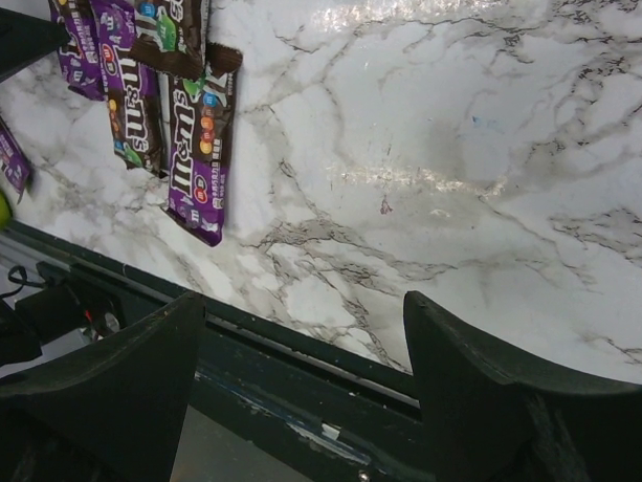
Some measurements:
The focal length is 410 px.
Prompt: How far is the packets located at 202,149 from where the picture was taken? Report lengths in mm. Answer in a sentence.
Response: That's 268 mm.

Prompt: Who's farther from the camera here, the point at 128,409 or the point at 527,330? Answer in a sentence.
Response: It would be the point at 527,330.

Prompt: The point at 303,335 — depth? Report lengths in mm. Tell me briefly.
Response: Depth: 306 mm.

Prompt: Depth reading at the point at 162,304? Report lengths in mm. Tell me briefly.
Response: Roughly 415 mm from the viewpoint.

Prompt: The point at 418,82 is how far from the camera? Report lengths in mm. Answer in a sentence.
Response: It's roughly 189 mm from the lens.

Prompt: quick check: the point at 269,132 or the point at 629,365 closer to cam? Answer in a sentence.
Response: The closer one is the point at 629,365.

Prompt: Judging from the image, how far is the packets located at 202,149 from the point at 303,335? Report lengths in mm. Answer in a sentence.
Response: It's about 150 mm.

